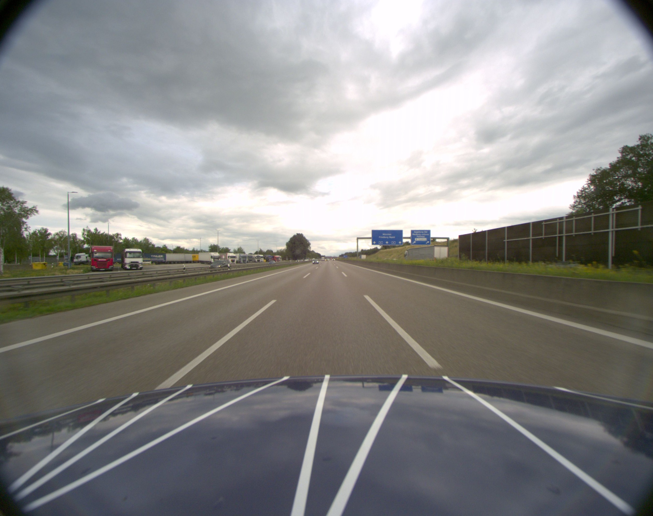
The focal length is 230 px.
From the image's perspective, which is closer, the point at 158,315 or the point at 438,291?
the point at 158,315

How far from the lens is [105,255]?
36137 mm

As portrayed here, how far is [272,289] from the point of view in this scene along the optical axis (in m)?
13.1

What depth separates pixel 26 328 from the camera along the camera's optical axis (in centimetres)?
623

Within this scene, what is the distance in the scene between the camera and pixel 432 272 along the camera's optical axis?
512 inches

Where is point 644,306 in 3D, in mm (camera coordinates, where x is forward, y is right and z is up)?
(4178, 5770, -841)

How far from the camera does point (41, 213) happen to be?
25986mm

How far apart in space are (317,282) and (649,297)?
44.4ft

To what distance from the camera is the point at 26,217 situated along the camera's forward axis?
2433 centimetres

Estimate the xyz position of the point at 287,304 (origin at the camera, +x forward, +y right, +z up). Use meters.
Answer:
(8.41, -1.49, -1.62)

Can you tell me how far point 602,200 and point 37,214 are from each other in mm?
109530

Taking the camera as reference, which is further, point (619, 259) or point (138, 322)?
point (619, 259)

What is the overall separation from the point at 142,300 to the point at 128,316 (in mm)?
3759

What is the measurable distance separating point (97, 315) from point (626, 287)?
1432 cm

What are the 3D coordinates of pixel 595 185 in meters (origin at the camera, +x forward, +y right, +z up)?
(57.47, 67.23, 18.73)

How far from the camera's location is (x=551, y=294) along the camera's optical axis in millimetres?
5987

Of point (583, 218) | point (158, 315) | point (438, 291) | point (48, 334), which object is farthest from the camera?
point (583, 218)

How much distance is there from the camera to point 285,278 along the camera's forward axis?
19.9m

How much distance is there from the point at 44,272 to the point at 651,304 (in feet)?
165

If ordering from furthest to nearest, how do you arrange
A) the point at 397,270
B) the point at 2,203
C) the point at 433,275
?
the point at 2,203 → the point at 397,270 → the point at 433,275

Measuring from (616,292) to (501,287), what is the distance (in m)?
3.06

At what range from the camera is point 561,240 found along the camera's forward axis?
103 ft
